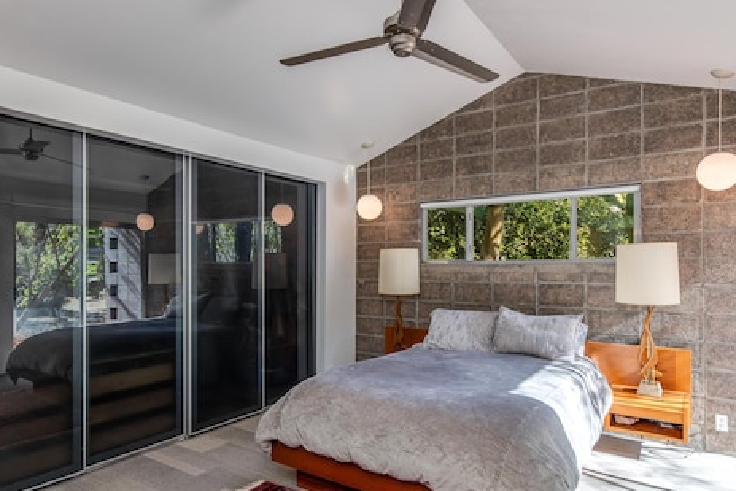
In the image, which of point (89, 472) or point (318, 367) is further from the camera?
point (318, 367)

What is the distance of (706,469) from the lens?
312cm

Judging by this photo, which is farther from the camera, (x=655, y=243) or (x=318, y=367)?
(x=318, y=367)

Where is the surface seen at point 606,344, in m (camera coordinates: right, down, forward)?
(1.94, 0.80, 3.80)

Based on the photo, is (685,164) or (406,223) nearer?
(685,164)

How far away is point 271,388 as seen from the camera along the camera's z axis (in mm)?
4617

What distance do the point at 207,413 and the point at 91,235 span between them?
171 cm

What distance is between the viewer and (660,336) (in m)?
3.62

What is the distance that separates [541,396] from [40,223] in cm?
316

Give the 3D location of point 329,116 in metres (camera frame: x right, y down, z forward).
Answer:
(-0.33, -1.13, 4.28)

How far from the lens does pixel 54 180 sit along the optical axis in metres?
3.11

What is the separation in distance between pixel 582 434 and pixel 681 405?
109 cm

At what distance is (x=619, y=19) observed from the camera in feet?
9.34

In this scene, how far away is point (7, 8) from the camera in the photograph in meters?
2.44

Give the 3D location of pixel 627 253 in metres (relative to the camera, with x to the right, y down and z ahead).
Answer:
(1.89, 0.06, 3.43)

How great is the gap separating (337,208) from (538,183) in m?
2.10

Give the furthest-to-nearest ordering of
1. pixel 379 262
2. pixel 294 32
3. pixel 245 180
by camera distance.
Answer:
pixel 379 262, pixel 245 180, pixel 294 32

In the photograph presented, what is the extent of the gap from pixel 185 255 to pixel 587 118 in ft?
11.4

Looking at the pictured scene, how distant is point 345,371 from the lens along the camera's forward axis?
320cm

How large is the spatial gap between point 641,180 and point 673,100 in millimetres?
627

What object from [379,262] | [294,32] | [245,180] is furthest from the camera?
[379,262]

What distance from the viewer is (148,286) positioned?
3620 millimetres

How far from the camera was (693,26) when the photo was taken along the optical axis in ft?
8.76
